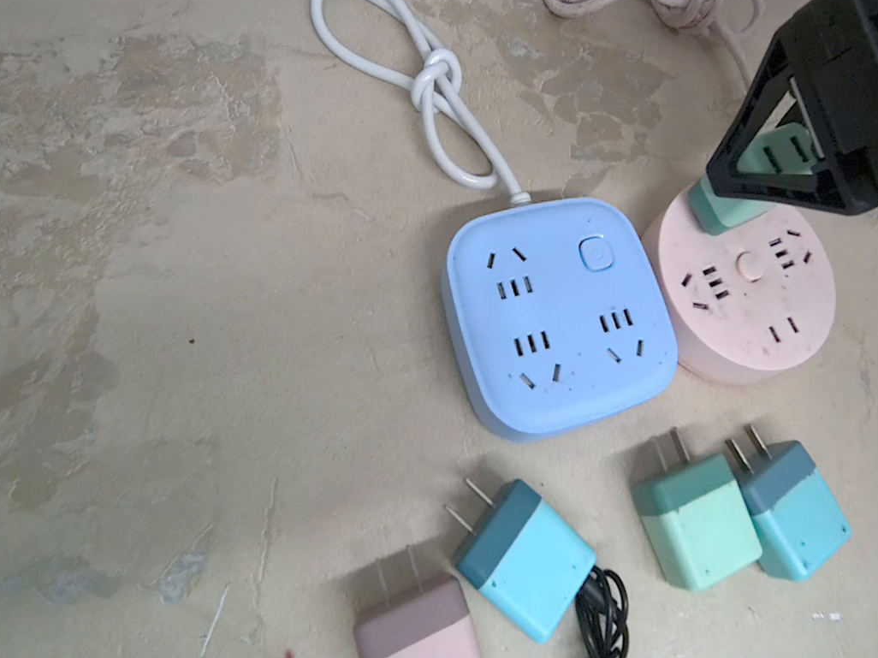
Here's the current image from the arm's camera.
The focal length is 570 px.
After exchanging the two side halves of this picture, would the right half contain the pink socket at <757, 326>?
No
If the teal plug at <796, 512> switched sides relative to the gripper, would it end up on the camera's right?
No
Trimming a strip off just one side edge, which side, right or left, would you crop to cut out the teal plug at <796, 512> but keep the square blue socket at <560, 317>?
Right
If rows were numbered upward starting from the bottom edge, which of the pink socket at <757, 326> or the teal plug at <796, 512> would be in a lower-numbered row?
The teal plug
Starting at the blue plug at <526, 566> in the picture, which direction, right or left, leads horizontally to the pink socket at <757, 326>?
Right
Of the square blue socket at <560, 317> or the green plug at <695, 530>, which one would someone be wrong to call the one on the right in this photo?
The square blue socket
